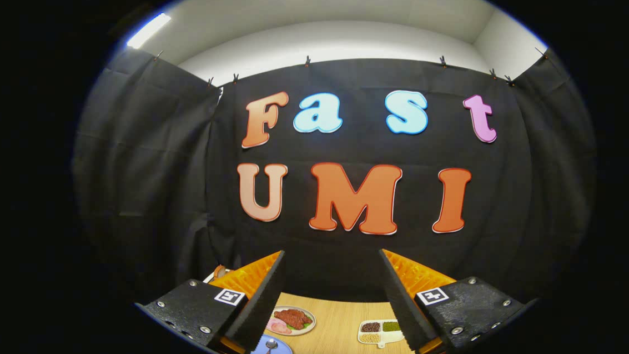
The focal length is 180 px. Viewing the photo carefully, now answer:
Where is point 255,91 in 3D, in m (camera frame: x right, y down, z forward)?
(-0.338, -0.534, 0.866)

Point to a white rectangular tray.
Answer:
(379, 332)

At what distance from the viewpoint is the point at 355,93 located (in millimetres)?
685

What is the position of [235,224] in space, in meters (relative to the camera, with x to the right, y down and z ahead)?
(-0.432, 0.288, 0.891)

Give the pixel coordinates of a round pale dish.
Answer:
(292, 320)

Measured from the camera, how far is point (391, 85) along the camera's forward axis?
0.634 m

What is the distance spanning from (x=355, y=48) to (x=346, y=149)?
0.677 meters

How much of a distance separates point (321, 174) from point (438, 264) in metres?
0.659

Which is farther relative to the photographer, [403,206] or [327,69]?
[327,69]

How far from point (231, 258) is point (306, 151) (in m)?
0.829

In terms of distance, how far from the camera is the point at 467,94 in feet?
1.677

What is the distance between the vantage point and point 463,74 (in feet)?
1.670

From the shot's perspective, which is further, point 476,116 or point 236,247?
point 236,247

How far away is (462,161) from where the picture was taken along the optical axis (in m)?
0.531

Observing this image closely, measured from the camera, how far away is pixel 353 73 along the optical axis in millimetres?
692

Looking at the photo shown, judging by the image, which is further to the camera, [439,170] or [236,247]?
[236,247]

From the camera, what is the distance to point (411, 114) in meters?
0.607

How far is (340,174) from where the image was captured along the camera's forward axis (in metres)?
0.684

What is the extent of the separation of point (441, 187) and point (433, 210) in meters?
0.108
